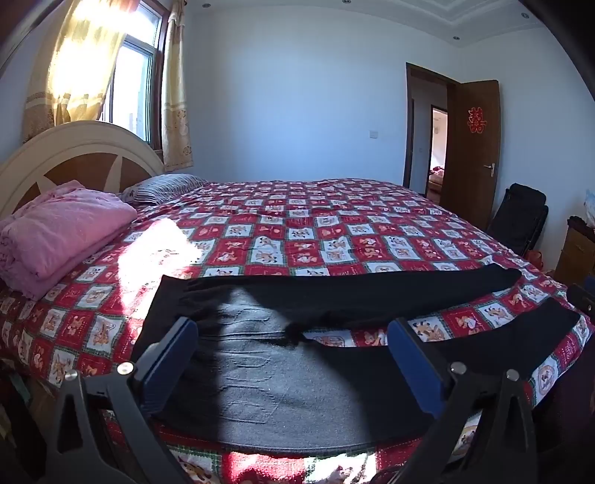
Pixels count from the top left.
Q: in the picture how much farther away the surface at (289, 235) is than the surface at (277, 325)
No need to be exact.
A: Something like 0.35 m.
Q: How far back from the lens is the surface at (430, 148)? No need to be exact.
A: It's about 3.51 m away.
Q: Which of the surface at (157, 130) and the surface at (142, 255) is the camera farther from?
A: Farther: the surface at (157, 130)
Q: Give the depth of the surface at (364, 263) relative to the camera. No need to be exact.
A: I'd estimate 0.51 m.
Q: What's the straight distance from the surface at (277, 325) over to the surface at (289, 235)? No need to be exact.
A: Straight line: 0.39 m.
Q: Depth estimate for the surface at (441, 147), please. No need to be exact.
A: It's roughly 3.45 m from the lens.
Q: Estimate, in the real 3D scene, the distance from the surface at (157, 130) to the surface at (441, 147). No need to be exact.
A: Just about 4.72 m.
